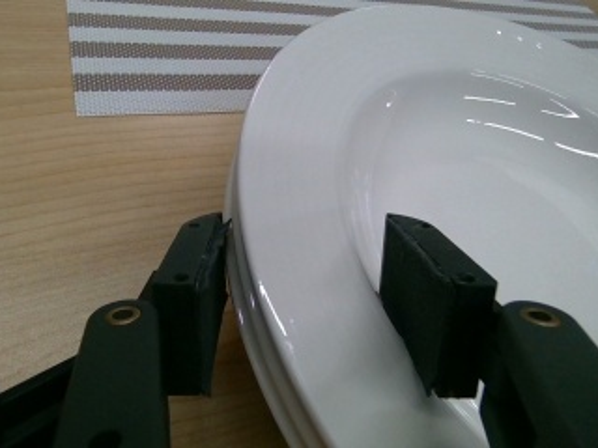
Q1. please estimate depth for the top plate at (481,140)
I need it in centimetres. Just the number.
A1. 17.4

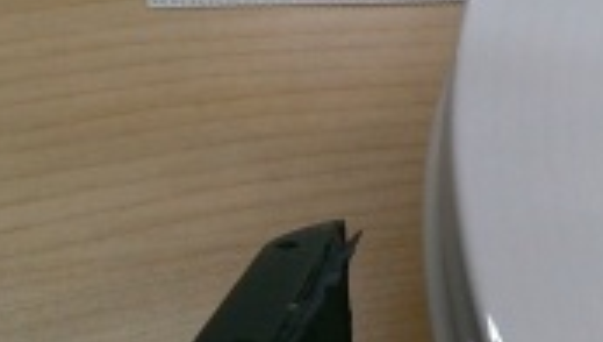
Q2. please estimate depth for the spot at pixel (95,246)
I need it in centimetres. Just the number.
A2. 13.9

